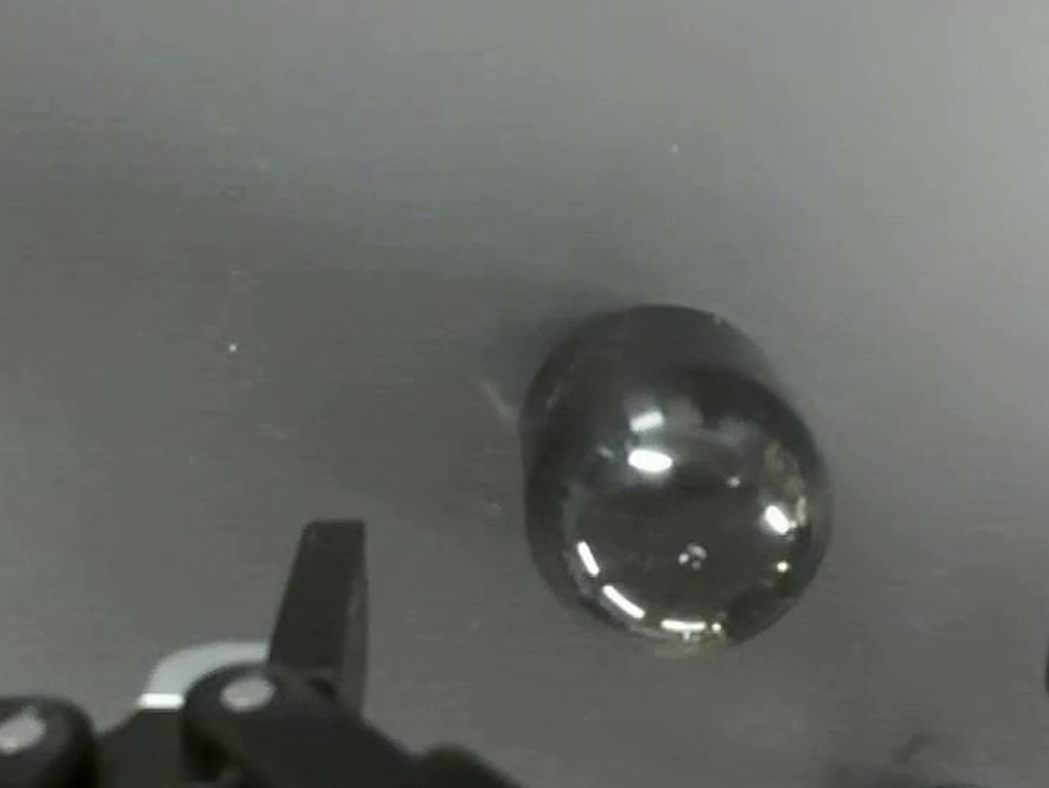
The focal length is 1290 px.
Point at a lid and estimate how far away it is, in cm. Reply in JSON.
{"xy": [676, 487], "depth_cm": 20.9}
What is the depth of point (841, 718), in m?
0.276
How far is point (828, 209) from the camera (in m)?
0.237
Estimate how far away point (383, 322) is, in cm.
24.7
